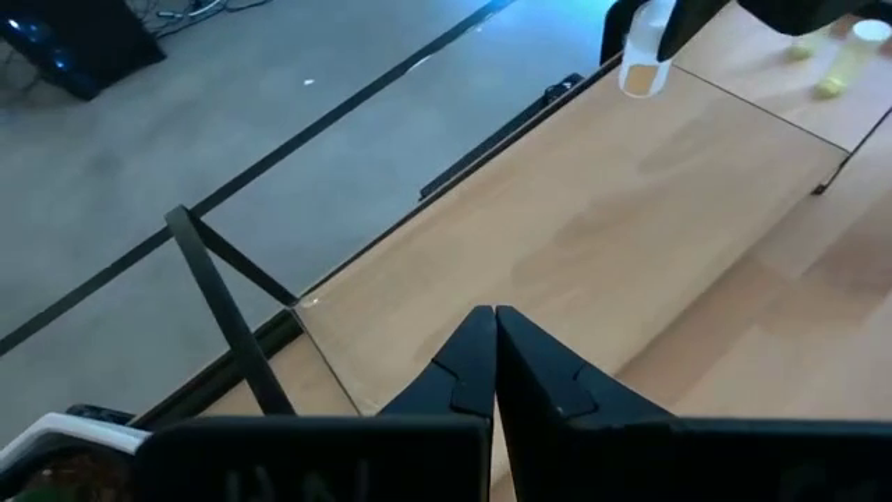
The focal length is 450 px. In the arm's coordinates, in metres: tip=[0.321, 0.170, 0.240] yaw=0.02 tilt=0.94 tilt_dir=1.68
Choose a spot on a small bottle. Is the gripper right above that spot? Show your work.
Small bottle: pixel (643, 70)
Where the gripper would land: (509, 468)
Gap right in the picture: about 0.114 m
Gap up in the picture: about 0.239 m
Picture right, in the arm's axes = (cos(yaw), sin(yaw)) = (cos(0.02), sin(0.02)) = (1.000, 0.020)
Picture up, in the arm's axes = (-sin(yaw), cos(yaw)) = (-0.020, 1.000)
Move = gap right * picture right + gap up * picture up = 0.114 * (1.000, 0.020) + 0.239 * (-0.020, 1.000) = (0.109, 0.241) m
New position = tip + move = (0.321, 0.170) + (0.109, 0.241) = (0.430, 0.411) m
Length of the move = sqrt(0.109^2 + 0.241^2) = 0.265 m
Lined up (within 0.02 m)? 0.265 >= 0.02, so no
